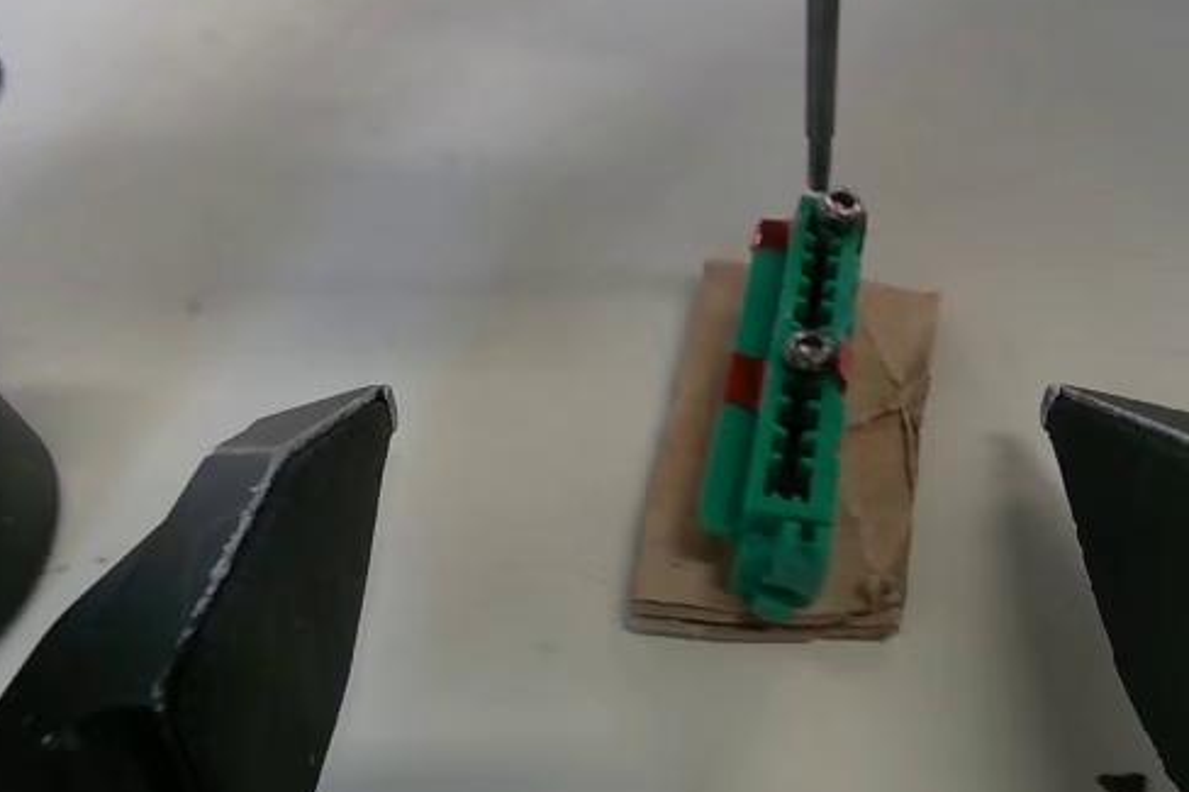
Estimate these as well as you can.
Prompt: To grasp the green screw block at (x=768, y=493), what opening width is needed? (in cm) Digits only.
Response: 1.4

